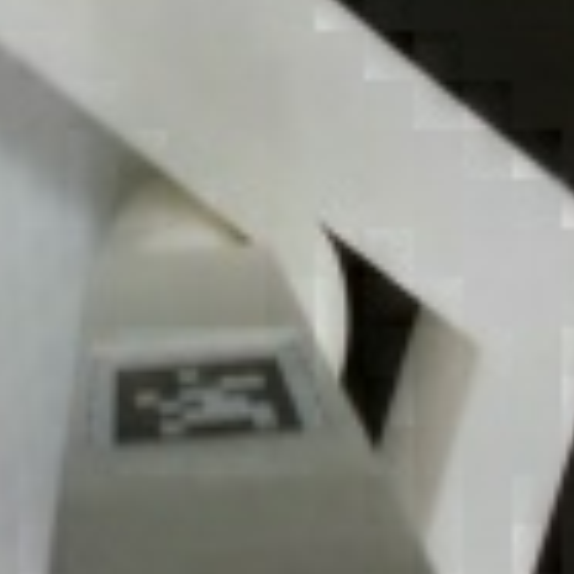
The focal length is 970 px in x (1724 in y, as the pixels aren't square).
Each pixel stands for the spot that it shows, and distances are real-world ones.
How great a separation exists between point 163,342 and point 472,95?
10.7cm

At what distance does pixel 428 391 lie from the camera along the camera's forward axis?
20.5 cm

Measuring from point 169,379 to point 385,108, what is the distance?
0.08 metres

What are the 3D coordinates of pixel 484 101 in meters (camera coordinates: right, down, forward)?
(0.041, -0.022, 0.208)

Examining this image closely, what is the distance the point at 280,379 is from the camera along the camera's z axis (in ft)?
0.37

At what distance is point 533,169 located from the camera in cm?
18.4

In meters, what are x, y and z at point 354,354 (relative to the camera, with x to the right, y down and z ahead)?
(0.014, 0.008, 0.211)

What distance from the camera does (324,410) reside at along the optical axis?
0.11 metres

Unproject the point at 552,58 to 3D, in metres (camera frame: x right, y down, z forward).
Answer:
(0.055, -0.027, 0.209)

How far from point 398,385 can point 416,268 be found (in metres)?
0.03

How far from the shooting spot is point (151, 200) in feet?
0.61

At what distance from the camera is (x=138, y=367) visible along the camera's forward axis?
11.4cm

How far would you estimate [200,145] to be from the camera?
17.2cm

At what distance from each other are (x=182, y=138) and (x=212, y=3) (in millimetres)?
15

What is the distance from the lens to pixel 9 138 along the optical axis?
191mm

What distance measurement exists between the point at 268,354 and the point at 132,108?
0.06m

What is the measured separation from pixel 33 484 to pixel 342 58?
8.4 centimetres

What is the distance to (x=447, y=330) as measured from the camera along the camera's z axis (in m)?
0.20
